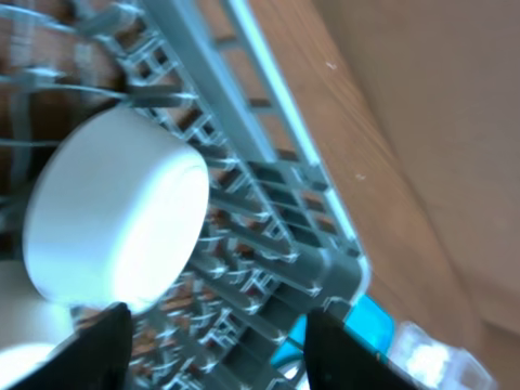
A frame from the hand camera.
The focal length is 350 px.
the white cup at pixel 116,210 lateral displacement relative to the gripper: Left by 1.9 in
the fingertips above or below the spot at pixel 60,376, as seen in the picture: Above
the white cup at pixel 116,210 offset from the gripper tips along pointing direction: 3.0 in
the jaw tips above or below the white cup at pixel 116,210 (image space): Below
